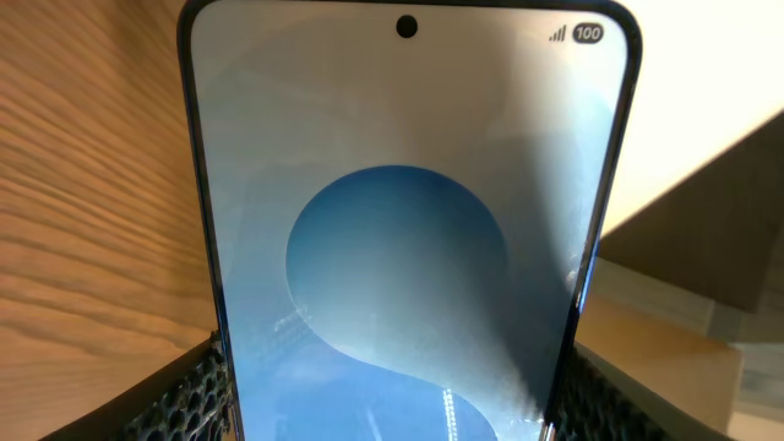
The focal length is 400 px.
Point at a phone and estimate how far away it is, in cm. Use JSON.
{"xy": [407, 123], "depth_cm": 7.0}
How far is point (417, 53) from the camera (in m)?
0.065
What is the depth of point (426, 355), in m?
0.086
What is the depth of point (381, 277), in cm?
8.0
